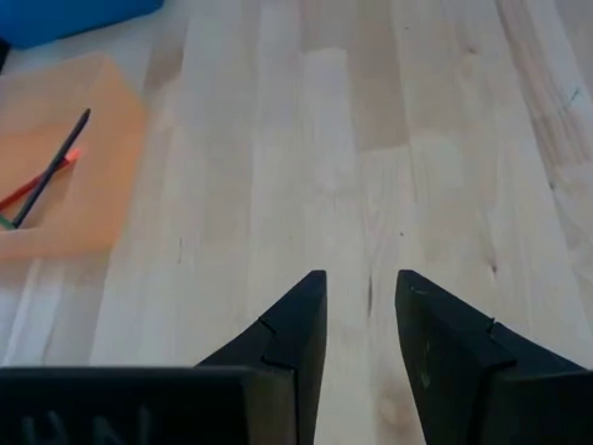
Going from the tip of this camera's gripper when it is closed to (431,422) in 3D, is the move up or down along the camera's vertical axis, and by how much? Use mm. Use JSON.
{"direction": "down", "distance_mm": 20}

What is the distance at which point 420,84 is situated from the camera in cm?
34.8

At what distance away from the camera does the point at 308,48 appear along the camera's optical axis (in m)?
0.41

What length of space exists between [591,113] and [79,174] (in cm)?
41.5

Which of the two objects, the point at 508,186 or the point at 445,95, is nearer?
the point at 508,186

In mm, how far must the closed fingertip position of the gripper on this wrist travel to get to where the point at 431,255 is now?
196

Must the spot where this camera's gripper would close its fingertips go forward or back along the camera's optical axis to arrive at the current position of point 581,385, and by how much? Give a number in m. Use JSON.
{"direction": "back", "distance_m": 0.072}

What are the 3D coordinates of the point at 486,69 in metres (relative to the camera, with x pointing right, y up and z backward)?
(0.163, 0.131, -0.333)

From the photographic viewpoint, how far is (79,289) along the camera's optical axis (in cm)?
37.8

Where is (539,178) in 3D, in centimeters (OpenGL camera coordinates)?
(17.9, 3.2, -28.2)

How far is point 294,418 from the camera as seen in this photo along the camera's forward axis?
64 millimetres

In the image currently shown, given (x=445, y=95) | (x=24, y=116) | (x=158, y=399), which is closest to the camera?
(x=158, y=399)

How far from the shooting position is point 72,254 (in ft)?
1.30

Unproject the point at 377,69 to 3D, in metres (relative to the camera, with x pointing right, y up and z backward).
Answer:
(0.076, 0.143, -0.370)

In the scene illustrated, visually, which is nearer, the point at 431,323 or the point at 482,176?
the point at 431,323

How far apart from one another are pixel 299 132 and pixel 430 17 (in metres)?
0.17

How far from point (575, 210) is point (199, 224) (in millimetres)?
298

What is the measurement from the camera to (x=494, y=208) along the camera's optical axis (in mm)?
285

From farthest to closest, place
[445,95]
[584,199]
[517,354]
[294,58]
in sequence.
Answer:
1. [294,58]
2. [445,95]
3. [584,199]
4. [517,354]

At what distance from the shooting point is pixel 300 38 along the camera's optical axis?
41.8 centimetres

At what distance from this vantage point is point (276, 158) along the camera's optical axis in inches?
14.41

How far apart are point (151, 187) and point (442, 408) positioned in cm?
37.6

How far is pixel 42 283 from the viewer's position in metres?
0.40

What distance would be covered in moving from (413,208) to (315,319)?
243 millimetres

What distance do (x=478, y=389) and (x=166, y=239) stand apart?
344mm

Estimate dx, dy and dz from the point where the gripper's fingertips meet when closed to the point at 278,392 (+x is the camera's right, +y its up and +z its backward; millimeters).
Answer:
(-20, -2, 55)

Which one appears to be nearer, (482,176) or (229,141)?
(482,176)
